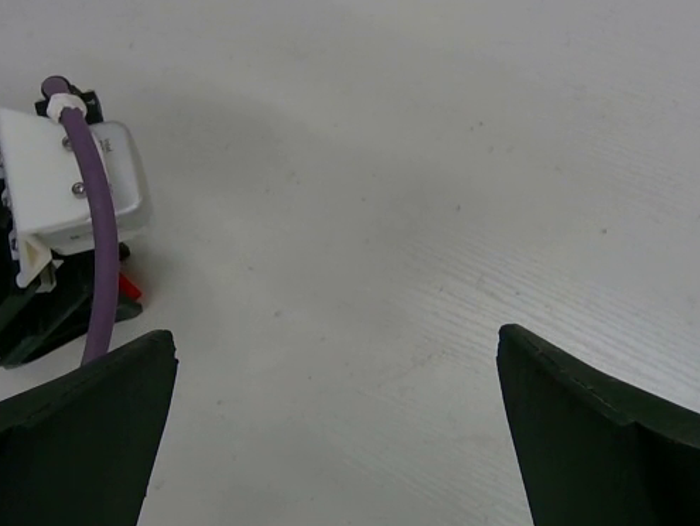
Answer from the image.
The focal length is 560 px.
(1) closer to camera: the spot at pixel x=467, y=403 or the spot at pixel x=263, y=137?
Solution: spot at pixel x=467, y=403
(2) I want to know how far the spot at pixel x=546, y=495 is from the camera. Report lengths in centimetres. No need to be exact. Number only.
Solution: 11
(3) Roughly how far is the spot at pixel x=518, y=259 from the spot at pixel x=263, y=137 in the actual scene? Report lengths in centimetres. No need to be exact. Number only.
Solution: 19
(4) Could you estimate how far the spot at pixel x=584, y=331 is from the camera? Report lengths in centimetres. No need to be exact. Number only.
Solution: 32
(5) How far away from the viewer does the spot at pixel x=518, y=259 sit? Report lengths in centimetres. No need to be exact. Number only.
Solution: 33
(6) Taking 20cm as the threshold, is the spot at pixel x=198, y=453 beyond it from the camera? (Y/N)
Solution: Y
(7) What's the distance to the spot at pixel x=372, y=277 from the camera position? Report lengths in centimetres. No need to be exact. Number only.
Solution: 35
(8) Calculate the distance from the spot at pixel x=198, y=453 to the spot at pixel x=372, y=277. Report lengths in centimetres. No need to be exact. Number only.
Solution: 15
